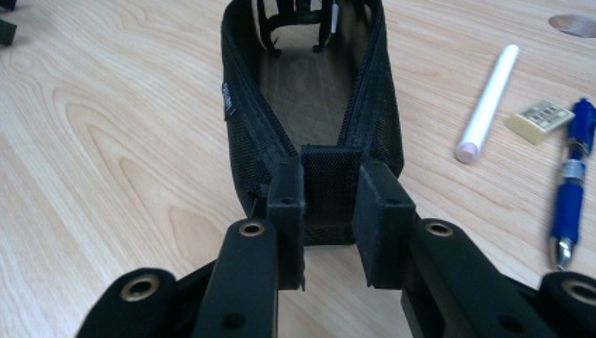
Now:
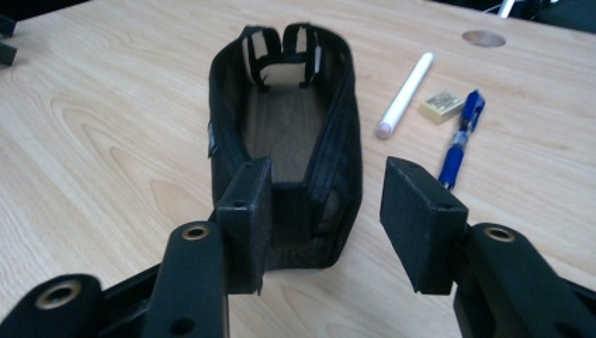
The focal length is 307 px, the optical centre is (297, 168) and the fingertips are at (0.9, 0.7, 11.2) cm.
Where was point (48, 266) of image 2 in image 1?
[36, 330]
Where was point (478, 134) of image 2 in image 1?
[593, 160]
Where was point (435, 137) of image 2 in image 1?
[533, 162]
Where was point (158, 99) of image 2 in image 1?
[177, 94]
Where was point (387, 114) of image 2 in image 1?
[469, 130]
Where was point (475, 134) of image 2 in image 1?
[591, 161]
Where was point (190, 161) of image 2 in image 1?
[217, 182]
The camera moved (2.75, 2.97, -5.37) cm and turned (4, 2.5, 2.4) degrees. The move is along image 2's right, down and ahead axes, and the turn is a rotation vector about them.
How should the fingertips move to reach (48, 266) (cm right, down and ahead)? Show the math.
Match in image 1: (36, 330)
Lens distortion: small
Without the rotation = (36, 330) rotated by (-4, -2.5, -2.4) degrees = (8, 378)
Disparity in y = 378 - 266 = 112 px
Pixels from centre = 378 - 168 = 210 px
Depth = (focal length * move down - pixels from centre * move ahead) / disparity = (307 * 2.97 - 210 * (-5.37)) / 112 = (911.79 - (-1127.7)) / 112 = 2039.49 / 112 = 18.2 cm
Right of the camera ≈ -14.9 cm
Down from the camera ≈ 5.9 cm
From the fingertips = (right, down, depth) - fingertips = (-14.9, 5.9, 18.2) - (0.9, 0.7, 11.2) = (-15.8, 5.2, 7.0) cm
Would closing now pinch that exact spot? no
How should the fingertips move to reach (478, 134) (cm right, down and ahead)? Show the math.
Match in image 1: (593, 160)
Lens distortion: small
Without the rotation = (593, 160) rotated by (-4, -2.5, -2.4) degrees = (568, 170)
Disparity in x = 568 - 478 = 90 px
Pixels from centre = 568 - 297 = 271 px
Depth = (focal length * move right - pixels from centre * move ahead) / disparity = (307 * 2.75 - 271 * (-5.37)) / 90 = (844.25 - (-1455.27)) / 90 = 2299.52 / 90 = 25.6 cm
Right of the camera ≈ 15.3 cm
Down from the camera ≈ -2.9 cm
From the fingertips = (right, down, depth) - fingertips = (15.3, -2.9, 25.6) - (0.9, 0.7, 11.2) = (14.4, -3.6, 14.4) cm
Would closing now pinch that exact spot? no
